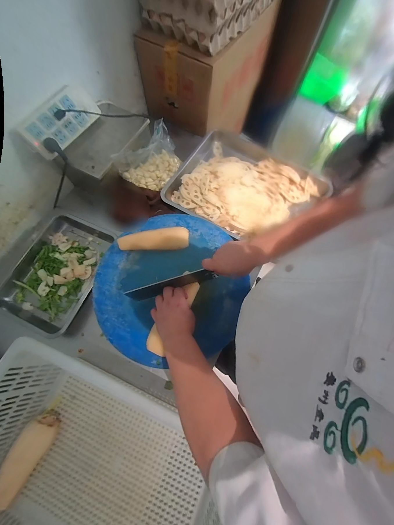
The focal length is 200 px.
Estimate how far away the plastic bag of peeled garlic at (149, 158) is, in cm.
65.4
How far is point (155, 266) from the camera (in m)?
0.531
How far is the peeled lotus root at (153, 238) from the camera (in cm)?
56.6
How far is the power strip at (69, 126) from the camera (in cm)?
56.9
